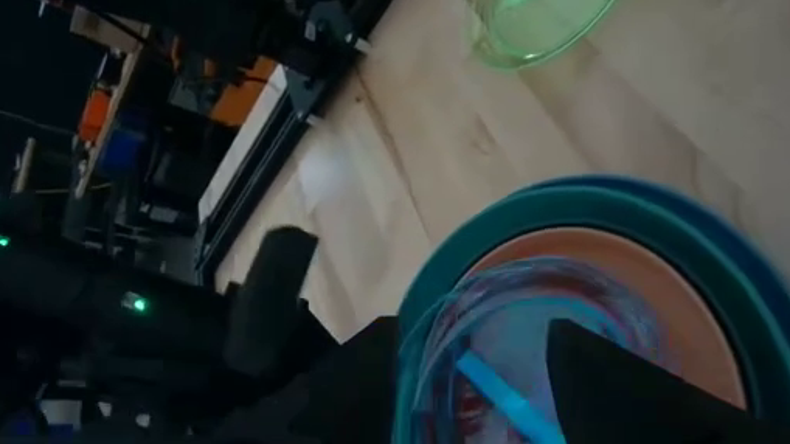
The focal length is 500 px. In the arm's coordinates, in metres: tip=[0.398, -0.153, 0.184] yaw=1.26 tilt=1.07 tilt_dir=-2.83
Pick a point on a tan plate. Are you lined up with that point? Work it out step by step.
Tan plate: at (697, 346)
Where the gripper would land if lowered vertically: (760, 423)
Gap right in the picture ≈ -0.006 m
Gap up in the picture ≈ 0.029 m
Picture right, in the arm's axes = (cos(yaw), sin(yaw)) = (cos(1.26), sin(1.26)) = (0.306, 0.952)
Picture up, in the arm's axes = (-sin(yaw), cos(yaw)) = (-0.952, 0.306)
Move = gap right * picture right + gap up * picture up = -0.006 * (0.306, 0.952) + 0.029 * (-0.952, 0.306) = (-0.029, 0.003) m
Target = tip + move = (0.398, -0.153) + (-0.029, 0.003) = (0.369, -0.150) m
Length of the move = sqrt((-0.029)^2 + 0.003^2) = 0.029 m
Lined up (within 0.02 m)? 0.029 >= 0.02, so no
